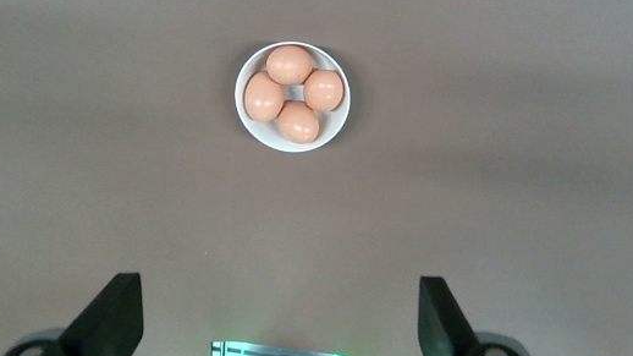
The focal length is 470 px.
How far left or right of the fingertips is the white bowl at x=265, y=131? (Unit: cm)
3.9 left
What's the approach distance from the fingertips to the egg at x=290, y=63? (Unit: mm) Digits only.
317
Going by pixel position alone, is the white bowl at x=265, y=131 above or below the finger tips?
above
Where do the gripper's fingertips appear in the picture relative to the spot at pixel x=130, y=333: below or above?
above
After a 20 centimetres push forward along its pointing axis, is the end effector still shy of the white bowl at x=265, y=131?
yes
